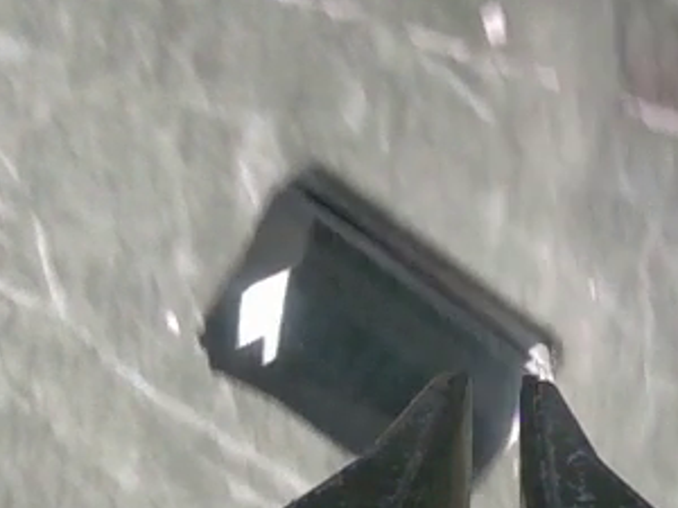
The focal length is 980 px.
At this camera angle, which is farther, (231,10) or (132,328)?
(132,328)

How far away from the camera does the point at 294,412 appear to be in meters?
0.279

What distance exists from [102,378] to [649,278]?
0.167 meters

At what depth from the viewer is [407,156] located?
26.0cm

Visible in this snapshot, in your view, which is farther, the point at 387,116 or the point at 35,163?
the point at 35,163

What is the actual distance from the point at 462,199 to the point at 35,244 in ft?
0.425

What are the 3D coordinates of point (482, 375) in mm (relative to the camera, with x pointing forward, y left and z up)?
(257, -38, -32)

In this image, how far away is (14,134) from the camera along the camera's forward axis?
0.982 feet

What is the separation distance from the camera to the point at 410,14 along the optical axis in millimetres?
250

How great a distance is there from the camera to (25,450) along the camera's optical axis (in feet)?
1.082

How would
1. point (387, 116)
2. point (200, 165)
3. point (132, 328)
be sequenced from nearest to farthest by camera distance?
1. point (387, 116)
2. point (200, 165)
3. point (132, 328)

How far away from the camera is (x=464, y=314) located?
0.844 ft

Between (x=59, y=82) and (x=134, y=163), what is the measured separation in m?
0.030

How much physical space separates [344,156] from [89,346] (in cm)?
10.2

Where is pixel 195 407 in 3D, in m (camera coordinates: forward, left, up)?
(0.304, 0.041, -0.046)

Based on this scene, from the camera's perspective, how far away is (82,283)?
1.002ft

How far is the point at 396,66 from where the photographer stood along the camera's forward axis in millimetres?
255
